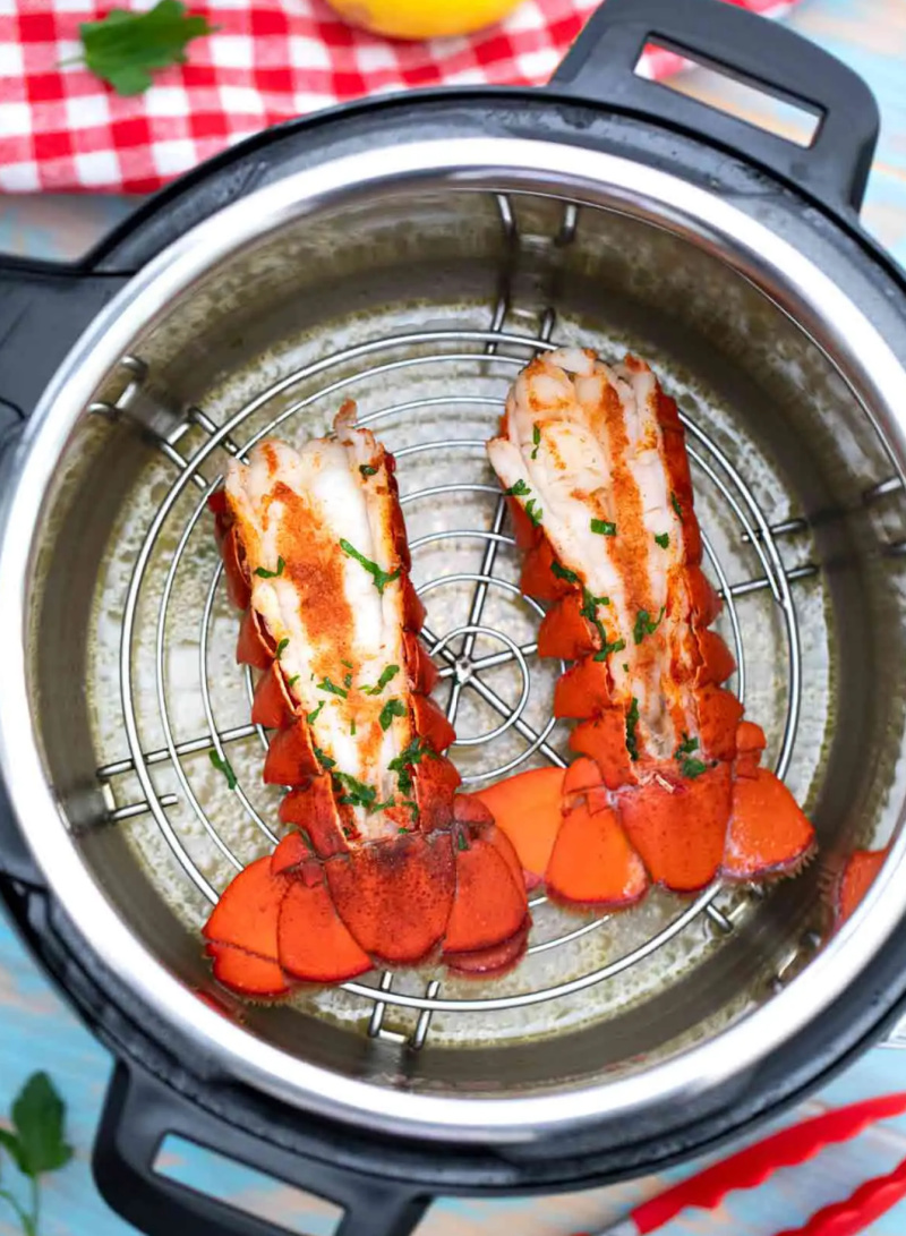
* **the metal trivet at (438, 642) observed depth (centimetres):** 45.9
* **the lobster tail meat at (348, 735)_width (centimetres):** 4.5
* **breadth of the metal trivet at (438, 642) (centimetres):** 18.7
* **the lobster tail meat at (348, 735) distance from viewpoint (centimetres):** 44.0
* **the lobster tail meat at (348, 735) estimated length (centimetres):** 13.2
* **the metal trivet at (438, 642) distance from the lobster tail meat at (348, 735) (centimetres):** 3.8
